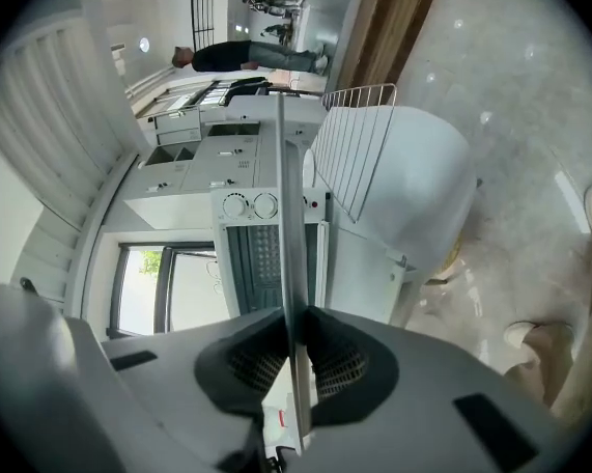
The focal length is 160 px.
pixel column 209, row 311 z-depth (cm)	129.1
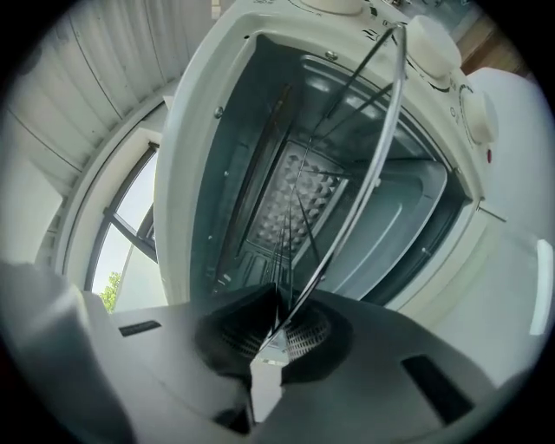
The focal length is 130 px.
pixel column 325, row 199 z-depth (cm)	30.6
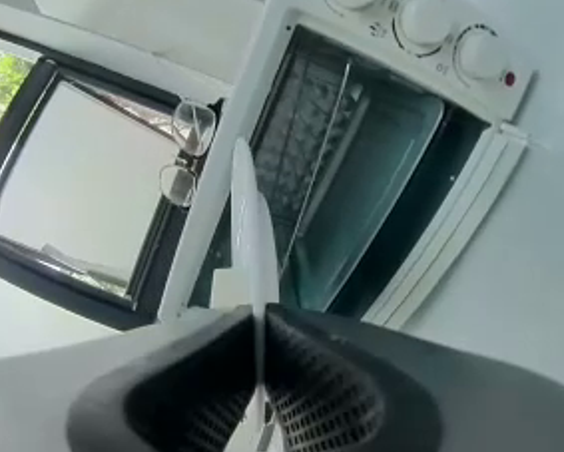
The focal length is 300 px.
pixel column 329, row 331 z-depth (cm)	9.1
